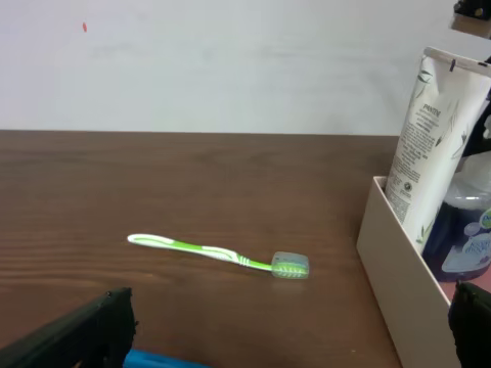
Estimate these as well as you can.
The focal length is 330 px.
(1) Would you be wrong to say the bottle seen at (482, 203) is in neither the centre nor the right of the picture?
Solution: yes
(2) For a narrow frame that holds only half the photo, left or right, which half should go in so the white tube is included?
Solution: right
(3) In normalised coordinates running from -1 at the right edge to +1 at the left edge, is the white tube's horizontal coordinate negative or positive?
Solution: negative
